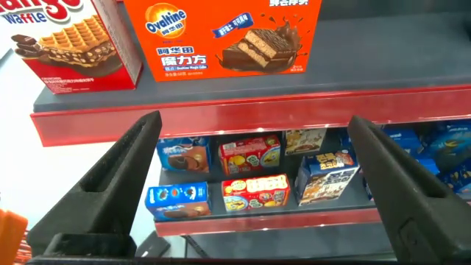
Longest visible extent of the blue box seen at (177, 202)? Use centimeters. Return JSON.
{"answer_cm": 14.0}
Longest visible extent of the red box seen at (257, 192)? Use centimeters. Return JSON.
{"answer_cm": 15.1}
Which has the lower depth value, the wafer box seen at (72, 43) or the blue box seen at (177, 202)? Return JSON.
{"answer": "wafer box"}
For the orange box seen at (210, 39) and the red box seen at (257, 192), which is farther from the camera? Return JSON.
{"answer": "red box"}
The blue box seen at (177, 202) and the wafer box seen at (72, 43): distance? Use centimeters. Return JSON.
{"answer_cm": 39.0}
